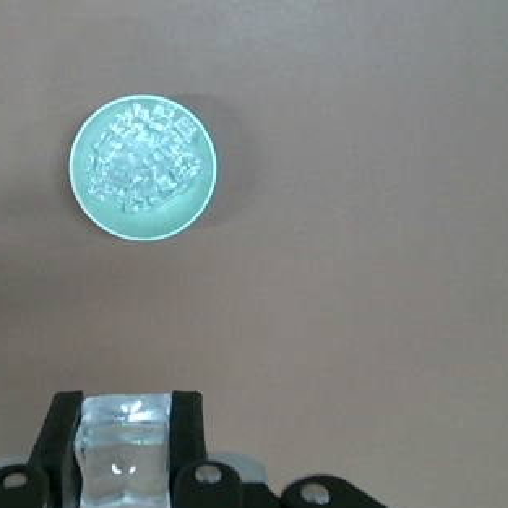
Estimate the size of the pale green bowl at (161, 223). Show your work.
Physical span ≈ 13.5 cm
Edges: (143, 94), (143, 241)
Span in the image = 241 - 94 = 147 px
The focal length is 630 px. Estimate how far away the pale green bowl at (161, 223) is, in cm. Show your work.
Distance = focal length · physical span / span in the image = 630 · 13.5 / 147 = 57.9 cm
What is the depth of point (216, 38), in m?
0.602
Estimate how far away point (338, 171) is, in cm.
62.3
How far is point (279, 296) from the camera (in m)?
0.649
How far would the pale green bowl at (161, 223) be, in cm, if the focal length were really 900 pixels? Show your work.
Distance = focal length · physical span / span in the image = 900 · 13.5 / 147 = 82.7 cm
